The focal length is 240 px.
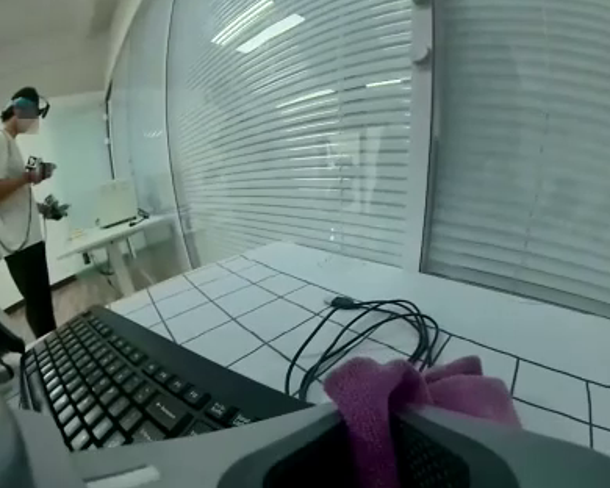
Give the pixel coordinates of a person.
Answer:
(17, 205)

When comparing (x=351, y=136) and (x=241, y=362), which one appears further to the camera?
(x=351, y=136)

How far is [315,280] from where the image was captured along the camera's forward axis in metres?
0.346

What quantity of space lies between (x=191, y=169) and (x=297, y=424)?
1.047m

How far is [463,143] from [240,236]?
2.204ft

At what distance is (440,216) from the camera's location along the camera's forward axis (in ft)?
1.078

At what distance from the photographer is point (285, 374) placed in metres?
0.175

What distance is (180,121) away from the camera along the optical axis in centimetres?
93.9

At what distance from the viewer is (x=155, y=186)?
53.71 inches

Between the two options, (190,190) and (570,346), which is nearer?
(570,346)

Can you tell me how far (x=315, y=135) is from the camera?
1.531ft

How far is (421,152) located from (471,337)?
26.1cm

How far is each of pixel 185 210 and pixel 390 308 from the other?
43.59 inches

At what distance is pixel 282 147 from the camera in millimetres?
543

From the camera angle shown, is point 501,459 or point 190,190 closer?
point 501,459

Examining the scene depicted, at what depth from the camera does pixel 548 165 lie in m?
0.197

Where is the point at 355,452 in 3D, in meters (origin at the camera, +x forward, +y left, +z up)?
(0.066, -0.015, -0.077)

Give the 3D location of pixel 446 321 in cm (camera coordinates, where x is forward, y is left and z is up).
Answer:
(20.9, -14.8, -8.0)
